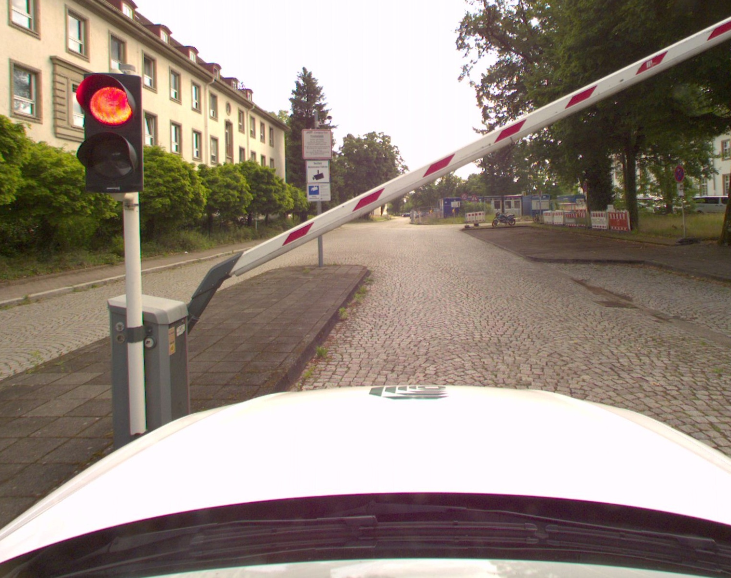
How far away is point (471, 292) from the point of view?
30.1ft

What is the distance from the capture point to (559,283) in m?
10.4

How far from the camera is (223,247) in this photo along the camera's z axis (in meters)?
24.6

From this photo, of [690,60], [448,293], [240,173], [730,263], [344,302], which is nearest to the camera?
[690,60]

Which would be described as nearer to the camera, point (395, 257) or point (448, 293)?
point (448, 293)

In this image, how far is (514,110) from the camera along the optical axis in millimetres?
34972

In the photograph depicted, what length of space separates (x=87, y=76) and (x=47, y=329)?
6369 mm

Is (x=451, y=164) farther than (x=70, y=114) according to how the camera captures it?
No

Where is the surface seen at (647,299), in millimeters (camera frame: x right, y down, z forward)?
(5178, 185, 8346)

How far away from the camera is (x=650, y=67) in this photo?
273 centimetres

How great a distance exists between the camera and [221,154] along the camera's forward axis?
37632 millimetres

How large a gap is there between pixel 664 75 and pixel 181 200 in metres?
19.5

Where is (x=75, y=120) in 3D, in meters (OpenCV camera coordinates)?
(-13.91, -8.06, 22.69)

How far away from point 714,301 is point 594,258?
19.6ft

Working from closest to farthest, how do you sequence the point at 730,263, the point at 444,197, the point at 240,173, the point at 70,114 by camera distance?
the point at 730,263 < the point at 70,114 < the point at 240,173 < the point at 444,197

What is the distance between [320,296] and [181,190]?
1383cm

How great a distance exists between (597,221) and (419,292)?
21566mm

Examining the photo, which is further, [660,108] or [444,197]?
[444,197]

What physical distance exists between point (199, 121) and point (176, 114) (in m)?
3.31

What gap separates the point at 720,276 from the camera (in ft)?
30.4

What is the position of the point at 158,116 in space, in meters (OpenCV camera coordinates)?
(-12.65, -10.49, 28.46)

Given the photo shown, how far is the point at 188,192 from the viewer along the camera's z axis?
19984mm

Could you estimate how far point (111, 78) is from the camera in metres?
2.36
